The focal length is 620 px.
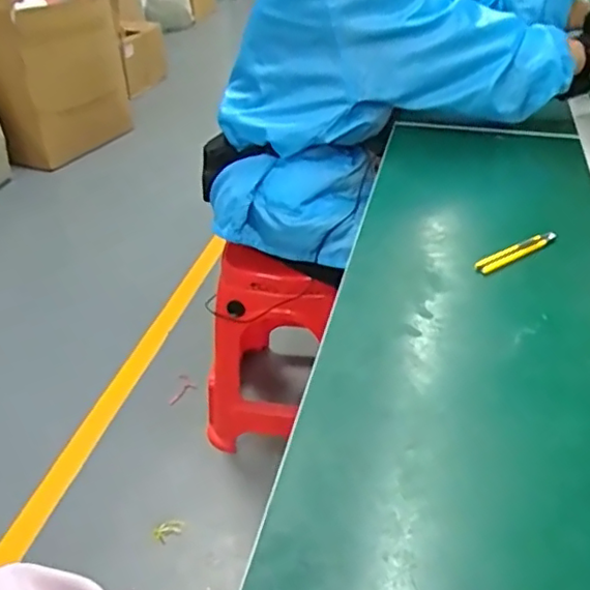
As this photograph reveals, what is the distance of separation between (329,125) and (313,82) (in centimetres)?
7.9

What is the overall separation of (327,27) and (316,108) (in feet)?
0.423

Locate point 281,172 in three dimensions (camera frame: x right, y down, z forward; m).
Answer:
(-0.025, -0.219, 1.108)

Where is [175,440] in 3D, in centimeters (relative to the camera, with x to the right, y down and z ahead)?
(-29.1, 35.4, 151.2)

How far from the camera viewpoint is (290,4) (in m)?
1.014

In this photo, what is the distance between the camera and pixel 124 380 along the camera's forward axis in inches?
64.98

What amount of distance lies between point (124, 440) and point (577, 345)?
122.1cm

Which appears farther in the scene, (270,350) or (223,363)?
(270,350)

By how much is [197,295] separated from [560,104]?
1092 mm

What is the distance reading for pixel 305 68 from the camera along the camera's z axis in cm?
104.6

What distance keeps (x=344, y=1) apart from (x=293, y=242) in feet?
1.311

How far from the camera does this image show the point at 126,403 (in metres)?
1.643

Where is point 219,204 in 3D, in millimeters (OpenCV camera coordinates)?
(-139, -168, 1154)

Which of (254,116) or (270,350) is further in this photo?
(270,350)

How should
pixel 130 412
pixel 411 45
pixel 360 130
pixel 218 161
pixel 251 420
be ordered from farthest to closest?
pixel 130 412 → pixel 251 420 → pixel 218 161 → pixel 360 130 → pixel 411 45

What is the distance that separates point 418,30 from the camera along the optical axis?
95.1cm

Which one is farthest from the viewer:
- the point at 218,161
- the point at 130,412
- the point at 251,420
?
the point at 130,412

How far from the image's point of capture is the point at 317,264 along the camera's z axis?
1.136 m

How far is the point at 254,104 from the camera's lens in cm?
111.3

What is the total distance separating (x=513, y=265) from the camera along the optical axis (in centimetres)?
69.3

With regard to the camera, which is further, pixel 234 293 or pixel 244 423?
pixel 244 423

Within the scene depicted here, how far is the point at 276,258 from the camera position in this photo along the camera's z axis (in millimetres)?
1161

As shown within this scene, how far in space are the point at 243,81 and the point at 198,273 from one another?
928 millimetres
